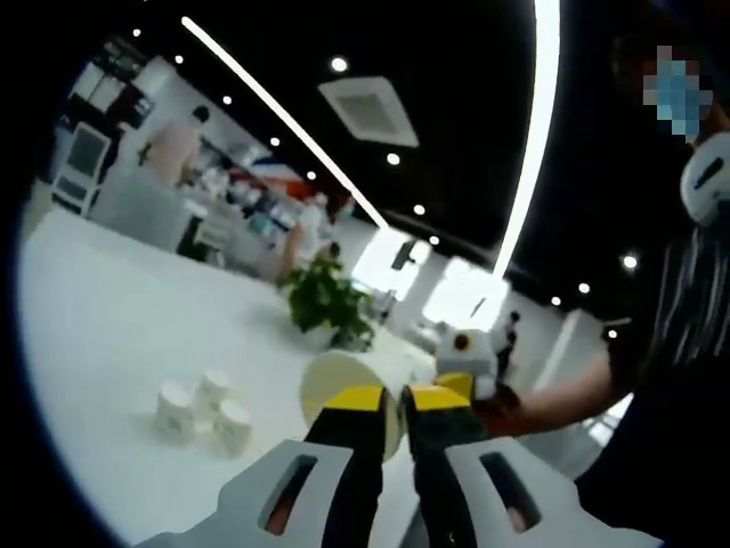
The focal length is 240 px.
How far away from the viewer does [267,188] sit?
15.394ft

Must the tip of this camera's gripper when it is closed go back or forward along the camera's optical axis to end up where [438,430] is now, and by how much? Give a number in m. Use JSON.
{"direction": "back", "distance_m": 0.053}

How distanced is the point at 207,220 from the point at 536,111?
10.408 feet

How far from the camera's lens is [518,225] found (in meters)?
2.648

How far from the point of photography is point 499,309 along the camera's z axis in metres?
4.979

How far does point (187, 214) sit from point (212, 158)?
2531mm

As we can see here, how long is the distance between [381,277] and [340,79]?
4.660m

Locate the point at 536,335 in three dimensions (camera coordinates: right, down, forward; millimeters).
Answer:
(3208, 1188, 4554)

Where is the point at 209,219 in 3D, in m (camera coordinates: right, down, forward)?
(-2.012, -0.678, 2.079)

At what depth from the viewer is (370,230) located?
6.410 meters

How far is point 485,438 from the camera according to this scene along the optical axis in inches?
2.38

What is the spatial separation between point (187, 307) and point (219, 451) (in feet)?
1.527

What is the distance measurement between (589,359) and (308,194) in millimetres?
7520

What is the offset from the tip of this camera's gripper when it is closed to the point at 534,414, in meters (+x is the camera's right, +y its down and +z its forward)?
(0.207, 0.140, 0.138)

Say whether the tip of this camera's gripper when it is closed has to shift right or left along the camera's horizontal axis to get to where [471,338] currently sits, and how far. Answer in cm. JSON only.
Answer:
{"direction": "right", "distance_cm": 10.6}

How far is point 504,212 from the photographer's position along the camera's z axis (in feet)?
10.814

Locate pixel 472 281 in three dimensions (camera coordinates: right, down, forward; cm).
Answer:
(188.7, 1.2, 536.5)

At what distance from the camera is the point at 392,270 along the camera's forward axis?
238.5 cm

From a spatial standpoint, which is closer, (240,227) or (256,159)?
(240,227)

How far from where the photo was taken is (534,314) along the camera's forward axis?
15.404ft

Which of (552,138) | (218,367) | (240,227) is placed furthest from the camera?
(240,227)

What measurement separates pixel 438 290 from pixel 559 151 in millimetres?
4115

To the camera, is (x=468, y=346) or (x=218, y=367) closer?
(x=468, y=346)

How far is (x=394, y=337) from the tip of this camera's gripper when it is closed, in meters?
1.811

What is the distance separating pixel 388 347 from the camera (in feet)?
4.739

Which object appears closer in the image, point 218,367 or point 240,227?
point 218,367

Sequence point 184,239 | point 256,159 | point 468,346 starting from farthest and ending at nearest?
point 256,159, point 184,239, point 468,346
